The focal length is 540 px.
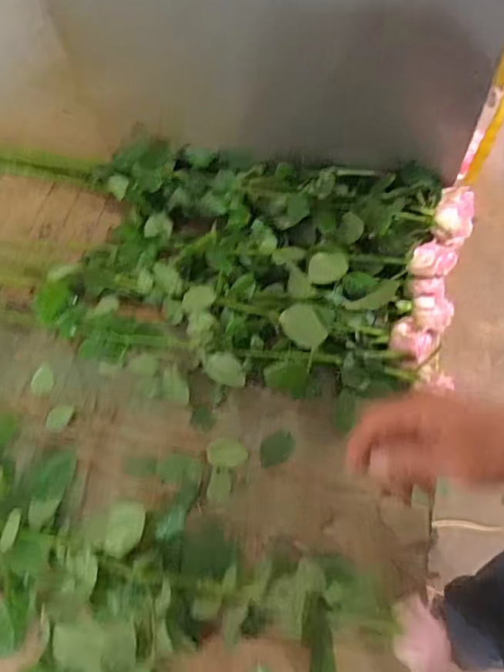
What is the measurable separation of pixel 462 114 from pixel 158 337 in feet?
1.496

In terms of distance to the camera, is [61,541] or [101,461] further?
[101,461]

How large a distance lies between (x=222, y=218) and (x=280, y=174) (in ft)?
0.334

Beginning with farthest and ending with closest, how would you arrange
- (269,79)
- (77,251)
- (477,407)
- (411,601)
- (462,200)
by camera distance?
(77,251) → (462,200) → (269,79) → (411,601) → (477,407)

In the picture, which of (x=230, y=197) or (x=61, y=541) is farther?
(x=230, y=197)

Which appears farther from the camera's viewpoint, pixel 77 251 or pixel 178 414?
pixel 77 251

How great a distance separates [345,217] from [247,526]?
38.3 cm

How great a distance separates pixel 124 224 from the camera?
781 millimetres

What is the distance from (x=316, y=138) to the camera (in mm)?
660

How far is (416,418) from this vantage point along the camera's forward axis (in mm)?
418

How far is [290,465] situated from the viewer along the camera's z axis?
2.059ft

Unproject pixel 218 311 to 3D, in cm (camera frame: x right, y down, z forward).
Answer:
(-4.3, -3.4, 68.5)

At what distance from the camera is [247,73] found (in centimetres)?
59.6

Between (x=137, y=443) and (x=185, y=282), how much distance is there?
0.204 metres

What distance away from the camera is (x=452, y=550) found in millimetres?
860

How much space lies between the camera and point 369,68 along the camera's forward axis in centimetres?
57.1

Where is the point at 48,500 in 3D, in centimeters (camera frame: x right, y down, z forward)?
(-22.4, 17.7, 61.0)

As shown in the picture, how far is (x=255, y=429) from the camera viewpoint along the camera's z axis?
641mm

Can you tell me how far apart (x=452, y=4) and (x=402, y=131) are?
0.543 ft

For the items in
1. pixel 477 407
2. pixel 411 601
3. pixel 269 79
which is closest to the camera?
pixel 477 407

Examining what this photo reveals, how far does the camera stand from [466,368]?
144.1cm

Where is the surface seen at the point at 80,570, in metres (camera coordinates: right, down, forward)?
(-0.172, 0.231, 0.562)

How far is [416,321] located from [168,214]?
36.6 centimetres
